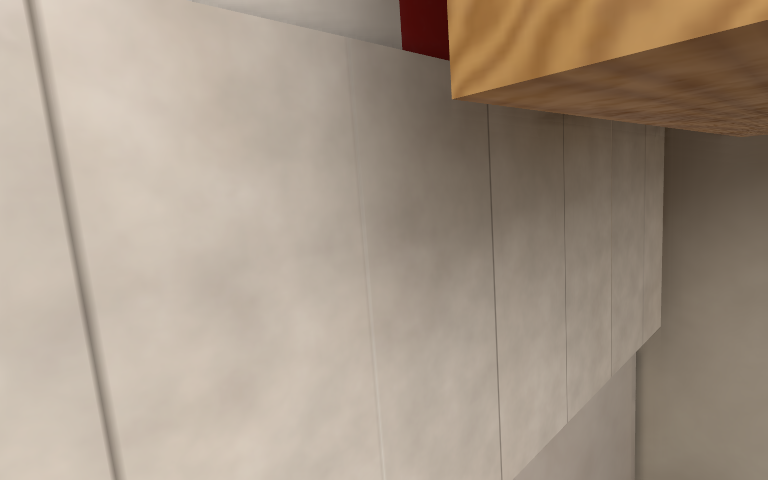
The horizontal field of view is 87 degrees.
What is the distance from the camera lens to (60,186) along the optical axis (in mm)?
320

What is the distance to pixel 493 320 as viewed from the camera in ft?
2.480

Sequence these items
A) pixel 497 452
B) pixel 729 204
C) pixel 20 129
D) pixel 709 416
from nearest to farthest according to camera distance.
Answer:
1. pixel 20 129
2. pixel 497 452
3. pixel 729 204
4. pixel 709 416

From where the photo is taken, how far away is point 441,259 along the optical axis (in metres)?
0.644

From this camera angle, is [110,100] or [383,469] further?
[383,469]

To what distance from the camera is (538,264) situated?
2.834ft

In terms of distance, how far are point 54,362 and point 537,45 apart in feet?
1.397

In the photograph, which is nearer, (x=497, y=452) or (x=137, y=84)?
(x=137, y=84)

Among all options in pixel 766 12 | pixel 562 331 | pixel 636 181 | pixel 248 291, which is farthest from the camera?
pixel 636 181

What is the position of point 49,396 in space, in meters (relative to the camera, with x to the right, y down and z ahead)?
(-0.264, 0.124, 0.322)

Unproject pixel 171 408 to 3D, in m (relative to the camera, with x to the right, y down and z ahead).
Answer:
(-0.200, 0.159, 0.384)

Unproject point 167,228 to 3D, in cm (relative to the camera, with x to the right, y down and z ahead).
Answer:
(-19.8, -1.1, 37.4)

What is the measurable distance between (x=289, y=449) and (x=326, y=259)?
22.4 centimetres

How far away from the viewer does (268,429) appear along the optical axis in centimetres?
45.4

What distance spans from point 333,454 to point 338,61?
0.489 metres

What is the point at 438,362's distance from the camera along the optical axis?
65.2cm

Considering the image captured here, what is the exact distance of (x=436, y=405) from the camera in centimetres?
65.4

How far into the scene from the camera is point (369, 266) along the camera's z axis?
542mm

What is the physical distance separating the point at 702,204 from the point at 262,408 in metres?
1.693

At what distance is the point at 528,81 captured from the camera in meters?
0.270

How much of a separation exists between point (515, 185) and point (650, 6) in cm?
58.3

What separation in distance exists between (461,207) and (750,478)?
1753 millimetres

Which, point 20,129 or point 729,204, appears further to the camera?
point 729,204
